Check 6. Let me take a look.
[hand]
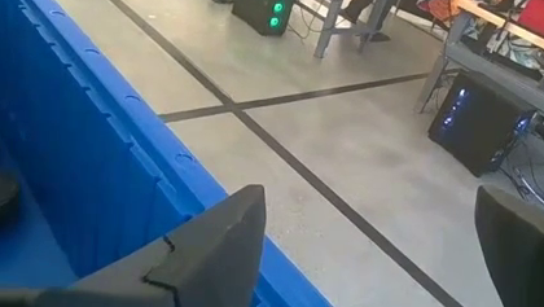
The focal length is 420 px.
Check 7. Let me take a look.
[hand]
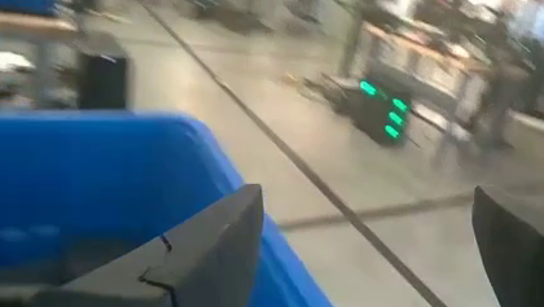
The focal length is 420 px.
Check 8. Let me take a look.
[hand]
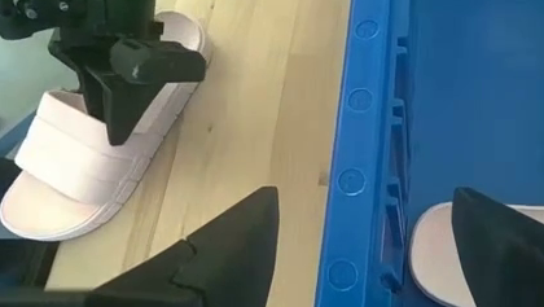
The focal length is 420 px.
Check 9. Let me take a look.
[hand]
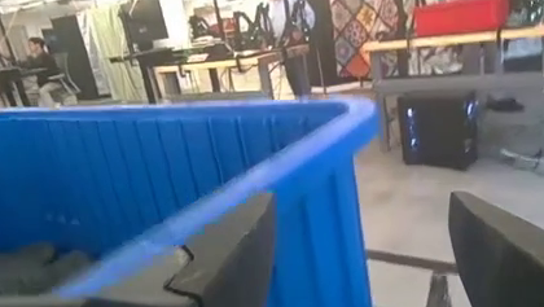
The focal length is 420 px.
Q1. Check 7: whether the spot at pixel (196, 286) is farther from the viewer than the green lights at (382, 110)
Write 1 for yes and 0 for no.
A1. 0

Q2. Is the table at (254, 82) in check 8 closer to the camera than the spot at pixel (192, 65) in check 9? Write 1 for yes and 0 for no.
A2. 1

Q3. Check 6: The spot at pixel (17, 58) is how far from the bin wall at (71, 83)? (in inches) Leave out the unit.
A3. 5.0

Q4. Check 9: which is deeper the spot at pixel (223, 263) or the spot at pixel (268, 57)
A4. spot at pixel (268, 57)

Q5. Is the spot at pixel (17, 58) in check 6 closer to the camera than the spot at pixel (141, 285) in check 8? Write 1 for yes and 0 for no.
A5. 0

